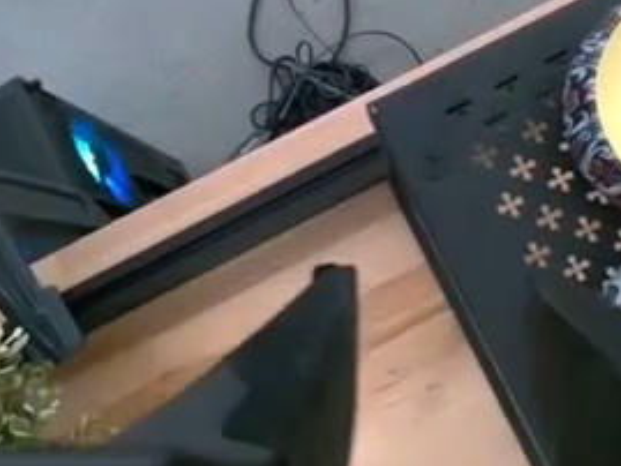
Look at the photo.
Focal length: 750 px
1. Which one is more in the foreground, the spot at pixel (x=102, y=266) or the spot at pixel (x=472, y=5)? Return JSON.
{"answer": "spot at pixel (x=102, y=266)"}
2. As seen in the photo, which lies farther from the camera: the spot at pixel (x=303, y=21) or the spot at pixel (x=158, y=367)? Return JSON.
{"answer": "spot at pixel (x=303, y=21)"}
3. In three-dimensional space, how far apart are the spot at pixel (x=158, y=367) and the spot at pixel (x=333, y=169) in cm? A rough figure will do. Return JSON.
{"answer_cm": 12}
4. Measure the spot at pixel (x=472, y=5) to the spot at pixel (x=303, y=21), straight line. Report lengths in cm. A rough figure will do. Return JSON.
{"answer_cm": 28}
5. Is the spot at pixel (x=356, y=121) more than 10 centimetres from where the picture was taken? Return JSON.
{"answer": true}
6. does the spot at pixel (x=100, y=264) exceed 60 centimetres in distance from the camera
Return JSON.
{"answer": false}
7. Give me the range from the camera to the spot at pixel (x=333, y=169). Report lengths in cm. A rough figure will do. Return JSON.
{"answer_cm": 34}
